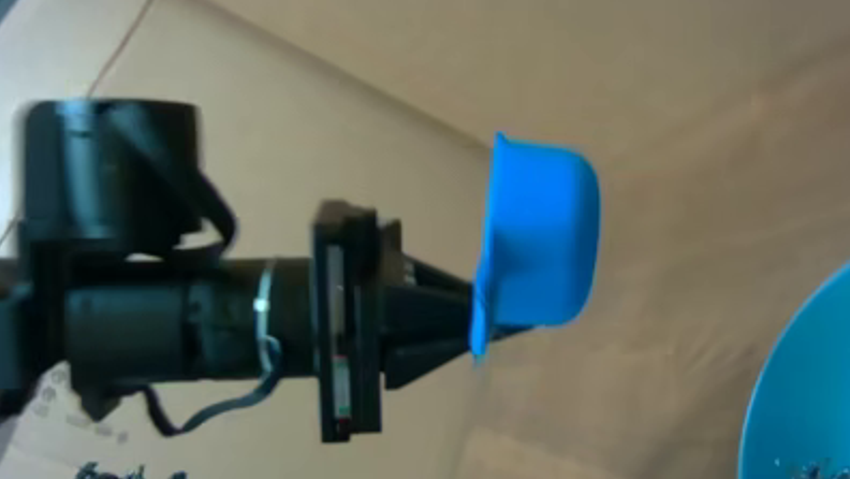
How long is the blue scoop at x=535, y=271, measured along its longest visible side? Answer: roughly 7.6 centimetres
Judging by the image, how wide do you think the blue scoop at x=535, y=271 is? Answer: roughly 4.7 centimetres
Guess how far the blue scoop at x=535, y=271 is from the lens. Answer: roughly 28.3 centimetres
